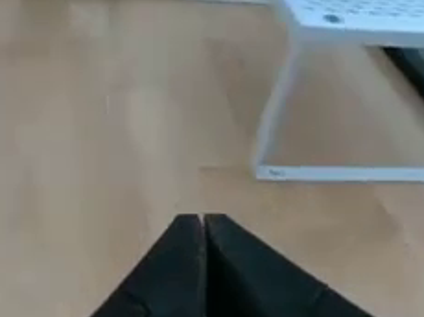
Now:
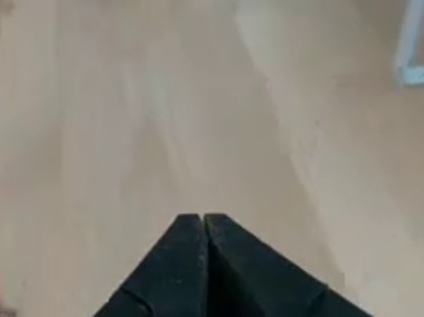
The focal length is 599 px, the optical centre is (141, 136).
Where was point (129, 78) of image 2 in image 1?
[21, 134]
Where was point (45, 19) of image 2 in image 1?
out of view
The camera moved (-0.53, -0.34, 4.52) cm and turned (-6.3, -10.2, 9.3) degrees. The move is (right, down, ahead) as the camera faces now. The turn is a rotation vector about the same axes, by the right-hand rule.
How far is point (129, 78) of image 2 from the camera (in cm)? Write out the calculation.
In image 1: (21, 134)
Lens distortion: small
Corrected for the turn = (21, 134) rotated by (6.3, 10.2, -9.3) degrees = (124, 79)
Shift in x = 124 - 129 = -5 px, too small to triangulate
Depth by eye ≈ 43.1 cm
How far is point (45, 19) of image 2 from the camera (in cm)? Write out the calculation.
In image 1: out of view, so can't triangulate
Depth by eye ≈ 49.6 cm
